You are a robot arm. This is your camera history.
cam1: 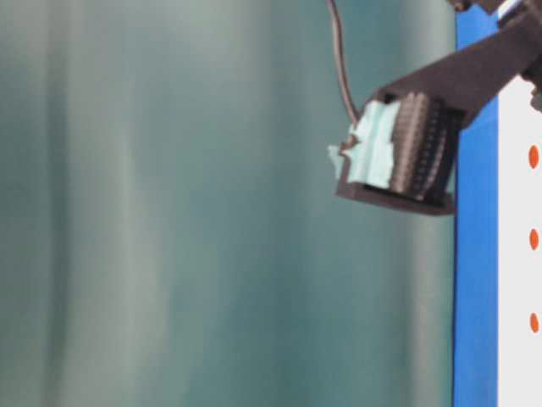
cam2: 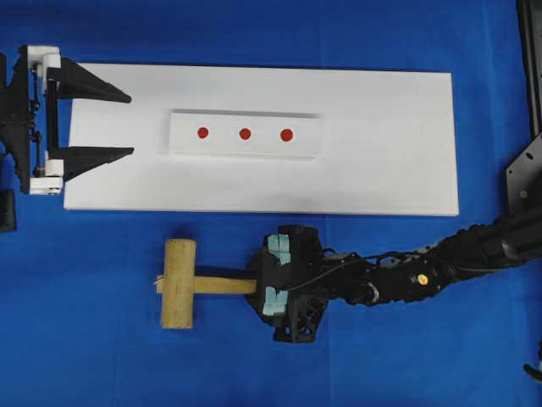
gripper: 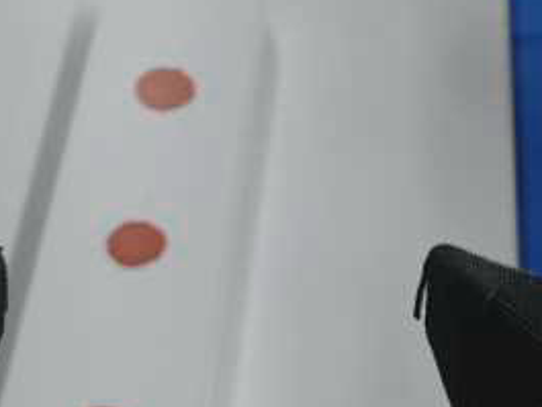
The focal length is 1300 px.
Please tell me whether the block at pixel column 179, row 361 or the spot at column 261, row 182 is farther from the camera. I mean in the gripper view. spot at column 261, row 182
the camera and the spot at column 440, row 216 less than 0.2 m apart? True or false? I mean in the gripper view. false
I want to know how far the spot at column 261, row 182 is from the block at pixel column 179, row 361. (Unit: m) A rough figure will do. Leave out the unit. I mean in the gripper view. 0.08
